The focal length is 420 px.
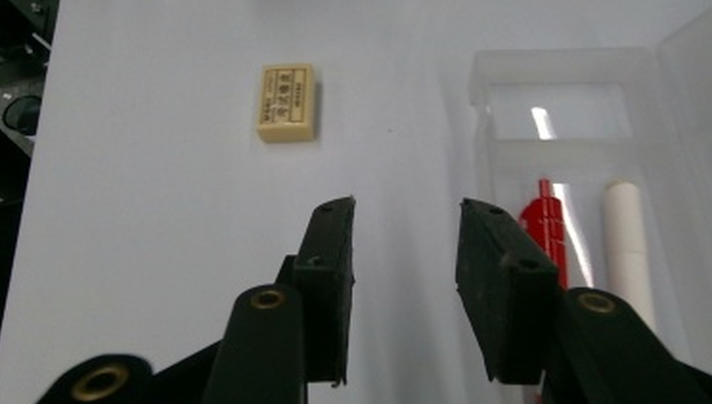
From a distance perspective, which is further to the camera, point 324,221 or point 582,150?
point 582,150

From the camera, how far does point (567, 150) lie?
0.17 meters

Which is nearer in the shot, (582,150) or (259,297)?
(259,297)

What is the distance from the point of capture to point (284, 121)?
0.17 meters

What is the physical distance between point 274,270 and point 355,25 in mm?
126

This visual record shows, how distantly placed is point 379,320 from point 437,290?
0.02 meters

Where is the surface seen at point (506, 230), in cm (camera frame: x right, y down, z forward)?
(3.0, 0.6, 8.2)

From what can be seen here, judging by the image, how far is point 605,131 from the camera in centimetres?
17.3

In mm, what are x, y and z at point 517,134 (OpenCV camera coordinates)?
(69, -29, 176)

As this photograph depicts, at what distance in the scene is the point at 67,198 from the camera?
0.18 meters

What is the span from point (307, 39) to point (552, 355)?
0.18m

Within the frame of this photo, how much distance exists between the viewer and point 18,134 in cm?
97.7

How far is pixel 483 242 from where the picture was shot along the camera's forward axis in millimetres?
84

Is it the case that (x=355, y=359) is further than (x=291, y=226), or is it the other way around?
(x=291, y=226)

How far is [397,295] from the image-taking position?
0.15 m

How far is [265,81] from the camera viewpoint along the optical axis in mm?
181

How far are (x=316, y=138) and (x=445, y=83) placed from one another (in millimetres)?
64
